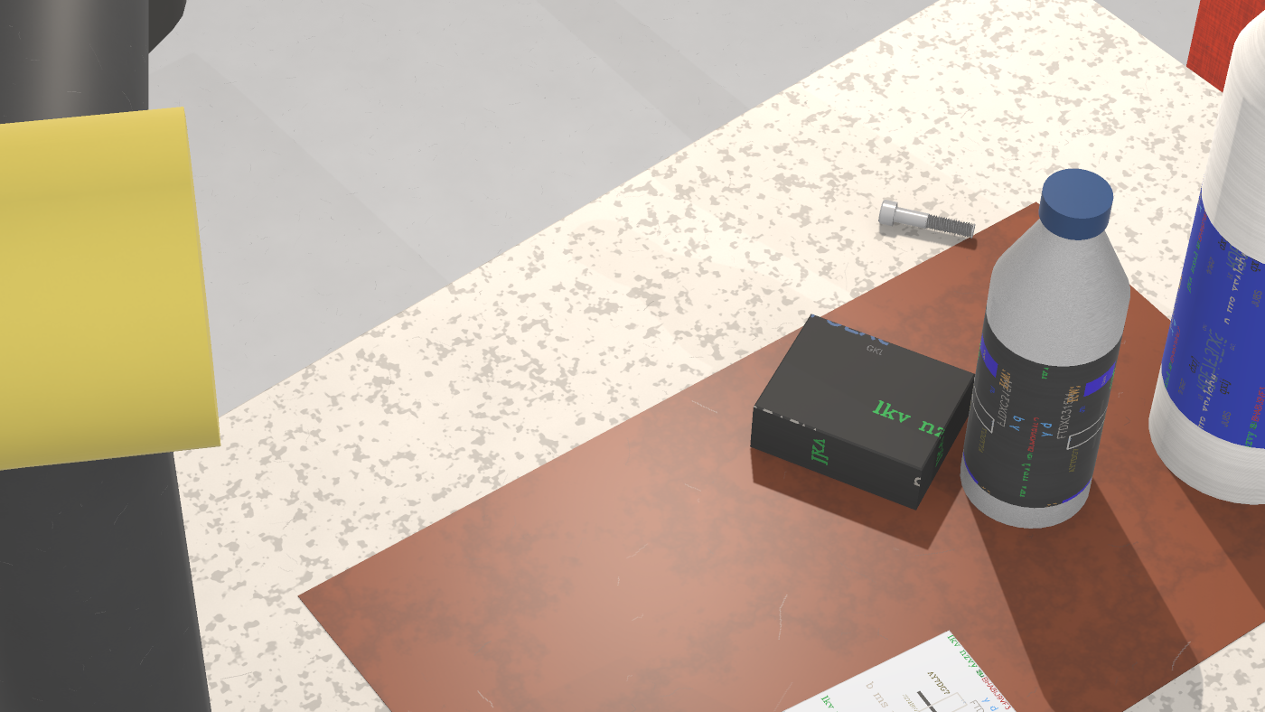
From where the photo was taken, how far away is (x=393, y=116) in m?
2.498

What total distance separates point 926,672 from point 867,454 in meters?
0.214

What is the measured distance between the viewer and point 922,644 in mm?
1206

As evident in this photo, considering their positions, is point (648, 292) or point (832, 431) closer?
point (832, 431)

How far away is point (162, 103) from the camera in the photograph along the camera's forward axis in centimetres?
250.1

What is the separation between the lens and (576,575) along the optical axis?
54.26 inches

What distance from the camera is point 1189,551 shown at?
1.395 m

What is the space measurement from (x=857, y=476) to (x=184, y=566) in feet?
1.889

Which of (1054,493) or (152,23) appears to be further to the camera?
(1054,493)

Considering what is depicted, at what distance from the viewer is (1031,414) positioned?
1.345 metres

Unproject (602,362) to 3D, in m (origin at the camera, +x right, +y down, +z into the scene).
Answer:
(-0.015, 0.003, 1.466)

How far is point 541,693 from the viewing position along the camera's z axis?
1.334m

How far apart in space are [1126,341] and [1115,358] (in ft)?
0.483

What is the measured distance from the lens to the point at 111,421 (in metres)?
0.753

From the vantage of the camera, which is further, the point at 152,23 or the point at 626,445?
the point at 626,445

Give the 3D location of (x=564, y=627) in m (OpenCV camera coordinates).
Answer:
(-0.030, 0.121, 1.358)

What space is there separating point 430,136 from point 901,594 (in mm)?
1179
